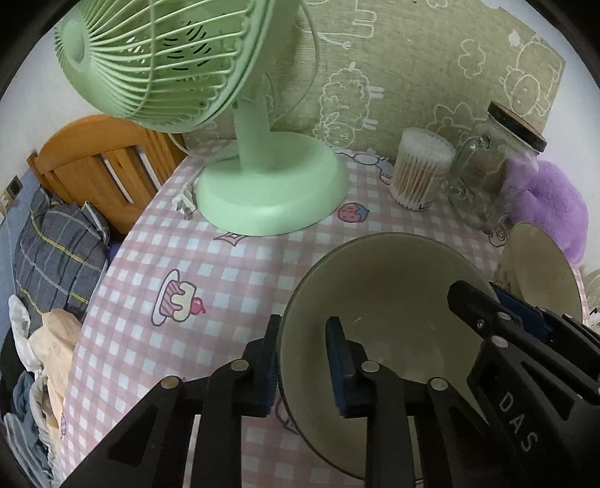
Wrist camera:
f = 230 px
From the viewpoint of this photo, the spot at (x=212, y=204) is 21.3 centimeters away.
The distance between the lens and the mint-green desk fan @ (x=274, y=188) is 21.2 centimeters.
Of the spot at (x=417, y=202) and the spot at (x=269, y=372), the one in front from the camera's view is the spot at (x=269, y=372).
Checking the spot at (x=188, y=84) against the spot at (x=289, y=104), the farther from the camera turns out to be the spot at (x=289, y=104).
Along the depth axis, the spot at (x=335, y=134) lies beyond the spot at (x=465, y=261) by 17.0 centimeters.
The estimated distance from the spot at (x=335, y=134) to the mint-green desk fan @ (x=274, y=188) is 14.2 centimeters.
